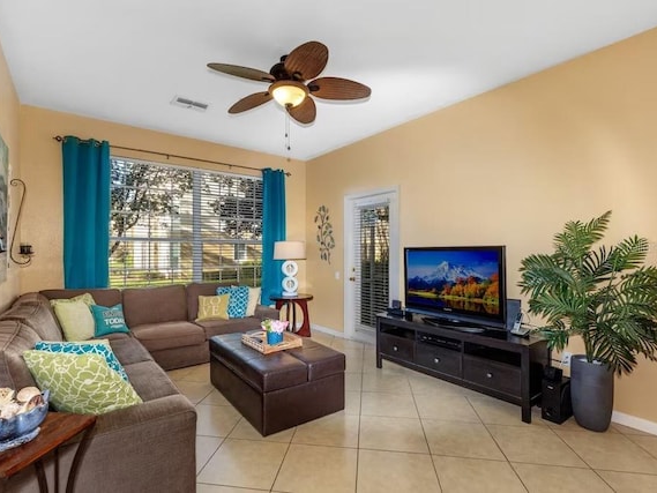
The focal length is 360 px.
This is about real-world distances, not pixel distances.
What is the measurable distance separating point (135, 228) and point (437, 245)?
3.70 meters

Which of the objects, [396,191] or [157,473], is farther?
[396,191]

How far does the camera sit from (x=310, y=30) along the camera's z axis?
2530 mm

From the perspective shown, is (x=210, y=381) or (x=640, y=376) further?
(x=210, y=381)

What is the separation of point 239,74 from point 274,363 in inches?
79.3

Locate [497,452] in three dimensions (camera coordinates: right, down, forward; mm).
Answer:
(1084, 1327, 2355)

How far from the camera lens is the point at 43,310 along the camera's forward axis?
2819 mm

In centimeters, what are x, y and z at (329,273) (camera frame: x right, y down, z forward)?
(1, 41, 552)

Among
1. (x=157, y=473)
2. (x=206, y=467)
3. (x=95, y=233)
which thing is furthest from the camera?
(x=95, y=233)

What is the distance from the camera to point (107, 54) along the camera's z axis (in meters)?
2.80

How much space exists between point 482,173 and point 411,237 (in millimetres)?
1059

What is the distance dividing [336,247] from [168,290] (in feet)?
7.86

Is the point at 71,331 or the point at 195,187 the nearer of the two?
the point at 71,331

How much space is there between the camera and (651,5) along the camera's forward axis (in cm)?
235

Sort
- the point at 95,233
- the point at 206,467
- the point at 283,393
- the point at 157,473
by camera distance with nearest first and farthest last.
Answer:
the point at 157,473 → the point at 206,467 → the point at 283,393 → the point at 95,233

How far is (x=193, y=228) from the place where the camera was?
495 centimetres

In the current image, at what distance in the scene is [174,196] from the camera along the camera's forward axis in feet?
15.7

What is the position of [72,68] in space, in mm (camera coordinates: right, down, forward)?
(-2217, -1537, 3019)

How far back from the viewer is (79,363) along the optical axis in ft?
5.16

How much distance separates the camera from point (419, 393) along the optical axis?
3.27 metres

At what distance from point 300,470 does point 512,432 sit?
155cm

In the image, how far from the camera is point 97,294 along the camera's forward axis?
12.7 ft

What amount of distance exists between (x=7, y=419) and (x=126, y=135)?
4.05m
